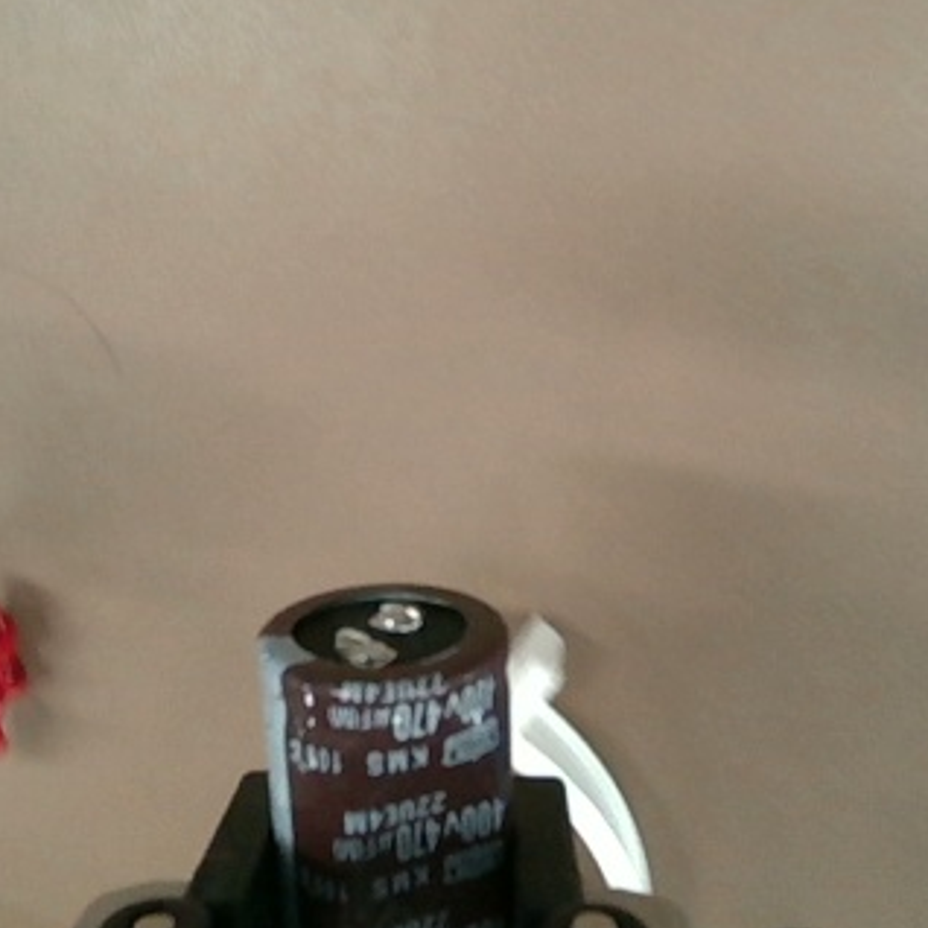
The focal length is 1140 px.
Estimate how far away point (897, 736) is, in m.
0.283
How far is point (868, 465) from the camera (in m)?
0.264
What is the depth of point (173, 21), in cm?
24.7
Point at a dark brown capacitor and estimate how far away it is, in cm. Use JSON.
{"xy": [386, 678], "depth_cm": 12.5}
